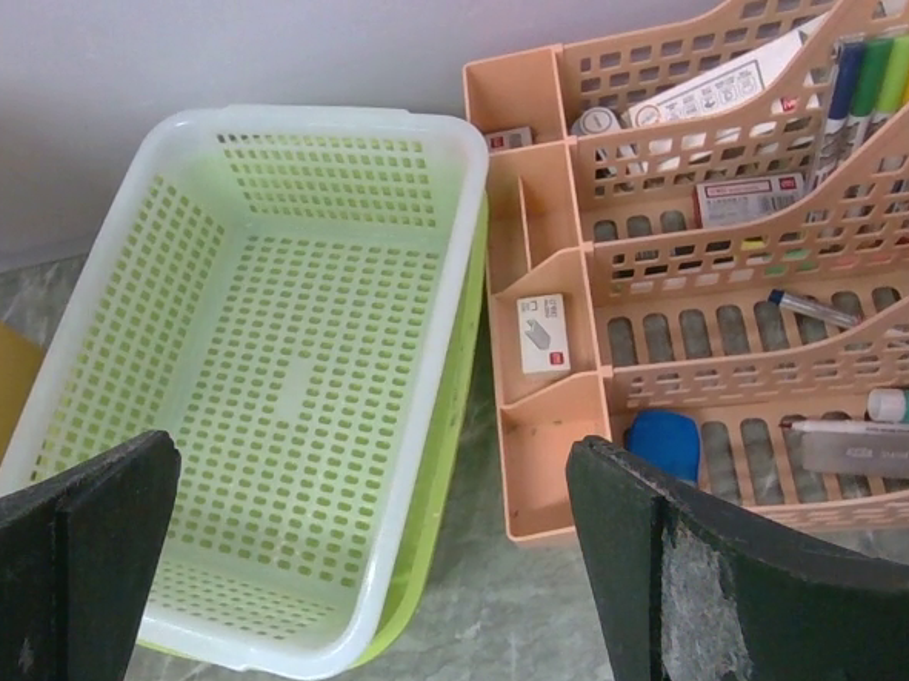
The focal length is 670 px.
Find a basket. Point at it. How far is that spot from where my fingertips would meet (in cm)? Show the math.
Where the fingertips would meet: pixel (370, 449), depth: about 14.9 cm
Basket: pixel (256, 329), depth: about 53.0 cm
Forward = object depth - fingertip depth = 53.0 - 14.9 = 38.1 cm
Right of the fingertips: about -10.6 cm
Down from the fingertips: about -4.7 cm
Total distance = sqrt(forward^2 + right^2 + down^2) = sqrt(38.1^2 + (-10.6)^2 + (-4.7)^2) = 39.8 cm
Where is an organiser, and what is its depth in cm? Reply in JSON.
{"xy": [903, 242], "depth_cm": 40.2}
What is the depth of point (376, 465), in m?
0.467
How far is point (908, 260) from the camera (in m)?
0.419
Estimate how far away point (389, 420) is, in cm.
47.8
